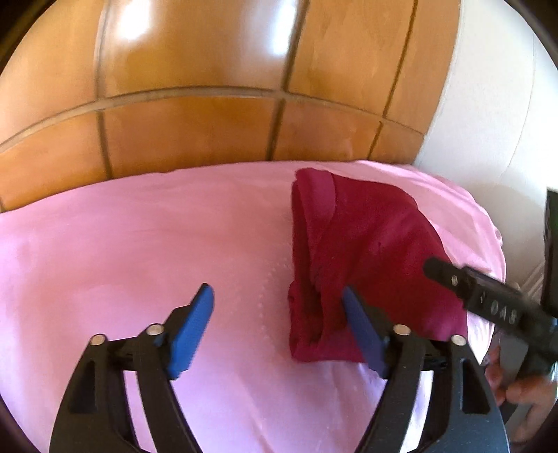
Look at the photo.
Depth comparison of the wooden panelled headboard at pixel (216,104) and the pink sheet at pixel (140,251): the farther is the wooden panelled headboard.
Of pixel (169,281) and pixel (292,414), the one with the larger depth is pixel (169,281).
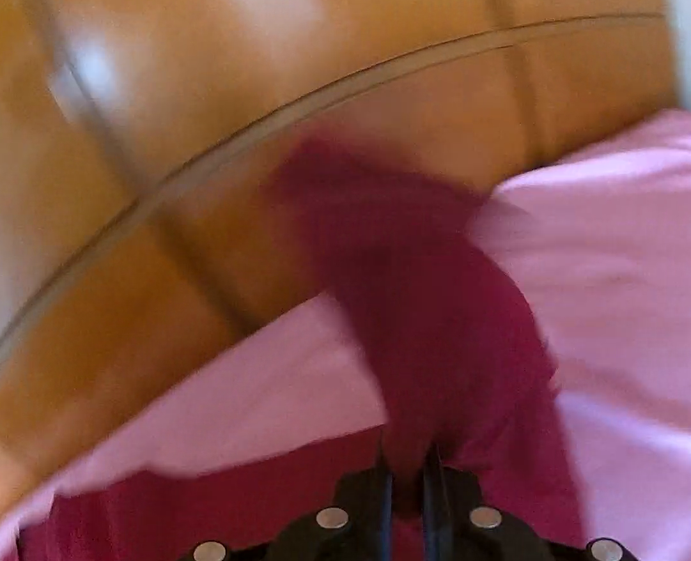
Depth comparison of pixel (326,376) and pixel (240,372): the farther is pixel (240,372).
